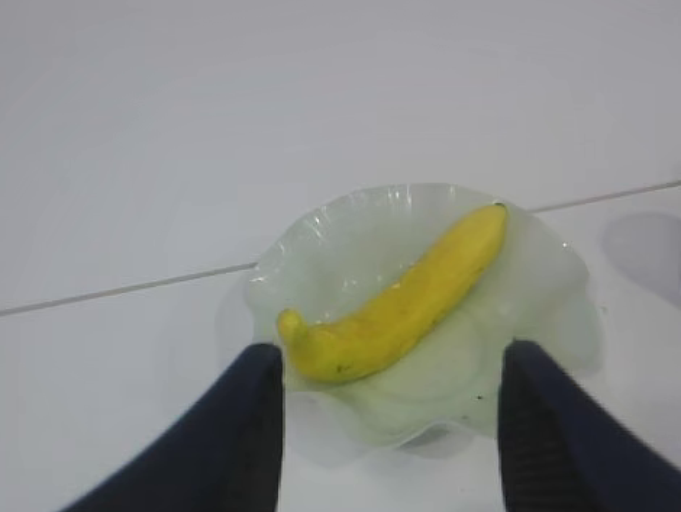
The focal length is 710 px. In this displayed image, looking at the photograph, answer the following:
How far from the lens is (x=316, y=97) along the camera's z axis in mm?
724

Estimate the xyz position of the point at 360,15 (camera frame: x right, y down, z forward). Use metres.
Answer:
(0.024, -0.293, 0.852)

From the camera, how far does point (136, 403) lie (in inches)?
18.56

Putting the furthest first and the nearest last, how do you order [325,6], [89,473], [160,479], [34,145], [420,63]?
[325,6] → [420,63] → [34,145] → [89,473] → [160,479]

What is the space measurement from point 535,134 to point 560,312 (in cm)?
25.5

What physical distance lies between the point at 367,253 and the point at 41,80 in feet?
1.545

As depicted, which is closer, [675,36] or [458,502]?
[458,502]

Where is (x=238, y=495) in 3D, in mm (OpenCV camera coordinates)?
(-13, 30, 92)

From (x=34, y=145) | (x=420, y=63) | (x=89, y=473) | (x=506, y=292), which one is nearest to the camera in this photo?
(x=89, y=473)

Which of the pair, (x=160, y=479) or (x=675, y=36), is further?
(x=675, y=36)

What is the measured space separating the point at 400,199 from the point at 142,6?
21.99 inches

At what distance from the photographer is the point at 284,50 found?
801mm

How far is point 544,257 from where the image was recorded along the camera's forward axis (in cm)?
47.5

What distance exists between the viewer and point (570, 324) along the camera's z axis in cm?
43.9

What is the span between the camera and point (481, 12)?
2.753 feet

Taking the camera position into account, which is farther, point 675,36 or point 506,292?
point 675,36

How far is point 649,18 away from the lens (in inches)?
31.56

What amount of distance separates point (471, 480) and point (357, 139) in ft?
1.148

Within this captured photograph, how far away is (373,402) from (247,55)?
1.581 ft

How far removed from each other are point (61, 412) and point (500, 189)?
14.61 inches

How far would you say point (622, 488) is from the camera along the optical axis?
0.076 m

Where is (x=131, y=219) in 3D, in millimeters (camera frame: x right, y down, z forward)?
(-174, -31, 604)

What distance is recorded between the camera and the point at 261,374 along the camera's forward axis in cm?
10.6
